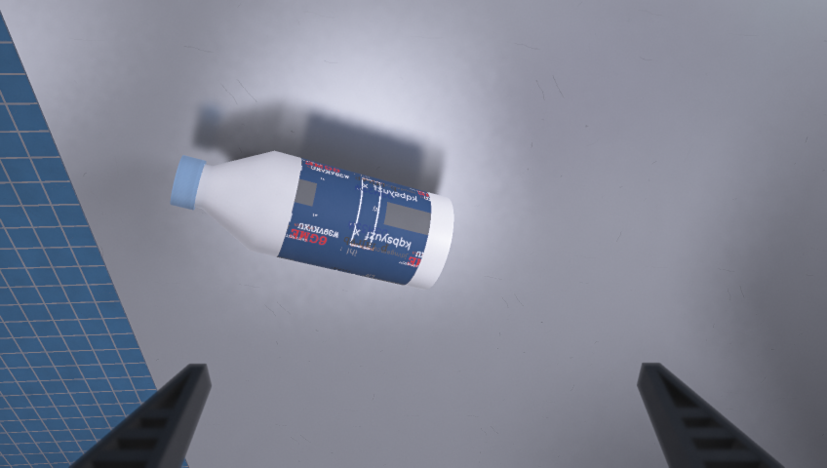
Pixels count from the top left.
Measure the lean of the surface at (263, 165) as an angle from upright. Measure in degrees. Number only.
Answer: 6
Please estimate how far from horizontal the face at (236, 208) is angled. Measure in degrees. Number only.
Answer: 35
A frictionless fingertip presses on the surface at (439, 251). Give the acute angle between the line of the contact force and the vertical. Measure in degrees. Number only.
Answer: 31
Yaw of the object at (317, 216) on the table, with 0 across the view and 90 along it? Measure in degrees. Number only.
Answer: 21
